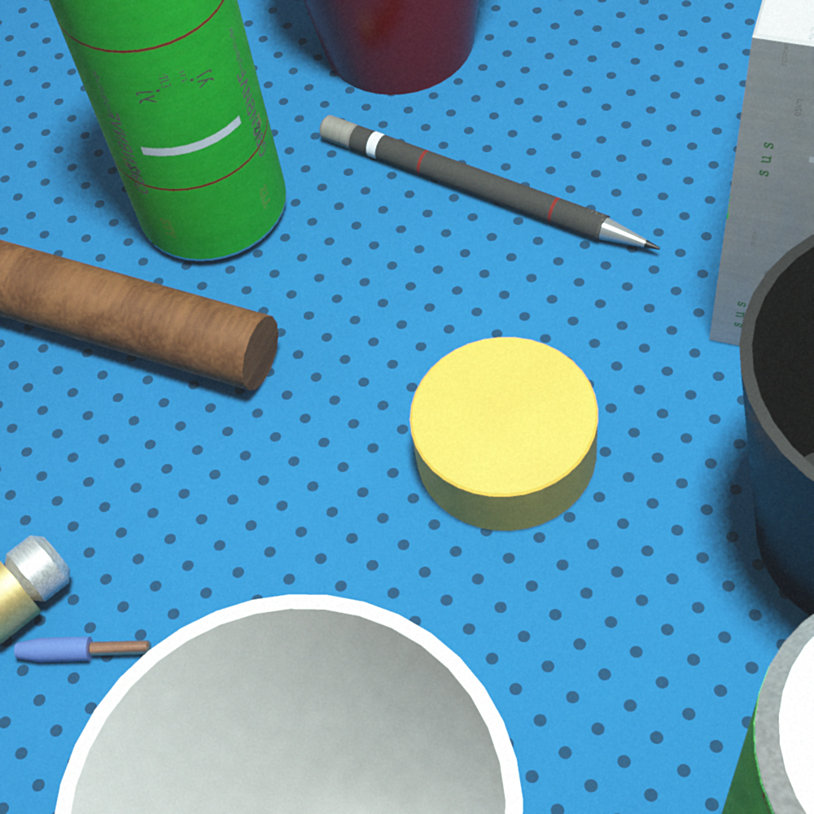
depth at the pen at pixel (479, 182) ... 481 mm
the cylinder at pixel (505, 433)/the point at (282, 185) farther from lens ... the point at (282, 185)
the pen at pixel (479, 182) / the plug at pixel (76, 649) distance ... 206 mm
Euclidean the cylinder at pixel (505, 433)–the point at (119, 662) ... 131 mm
the point at (443, 41) to the point at (286, 540) dist ... 194 mm
